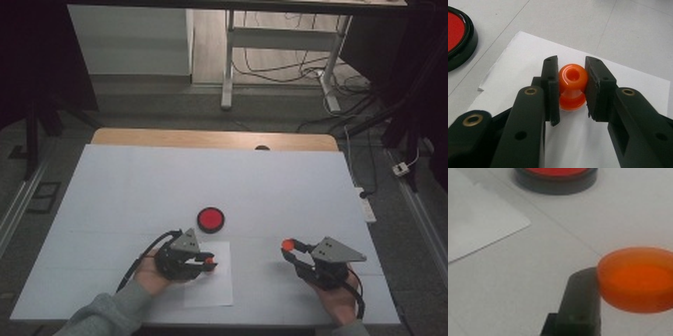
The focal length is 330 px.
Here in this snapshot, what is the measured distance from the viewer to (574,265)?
0.673 feet

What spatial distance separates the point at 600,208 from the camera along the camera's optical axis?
0.821ft

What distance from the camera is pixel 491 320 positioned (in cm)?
17.5

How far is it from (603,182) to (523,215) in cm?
7.9

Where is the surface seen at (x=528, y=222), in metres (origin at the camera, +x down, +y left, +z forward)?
(-0.020, 0.021, 0.238)

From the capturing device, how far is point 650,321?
0.558 ft

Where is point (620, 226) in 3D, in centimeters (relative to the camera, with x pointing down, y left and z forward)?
(-1.8, -4.3, 23.4)

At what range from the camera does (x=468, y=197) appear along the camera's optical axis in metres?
0.261

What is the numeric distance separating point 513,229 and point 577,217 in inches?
1.81

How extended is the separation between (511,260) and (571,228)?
49mm

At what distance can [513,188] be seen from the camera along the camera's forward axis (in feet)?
0.890

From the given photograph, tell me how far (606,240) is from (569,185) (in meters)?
0.061

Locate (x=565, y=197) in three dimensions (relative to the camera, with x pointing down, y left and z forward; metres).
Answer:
(-0.041, -0.005, 0.262)

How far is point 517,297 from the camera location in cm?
18.6

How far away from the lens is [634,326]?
6.63 inches

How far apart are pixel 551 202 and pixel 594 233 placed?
0.048m

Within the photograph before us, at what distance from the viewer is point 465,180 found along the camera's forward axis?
279mm
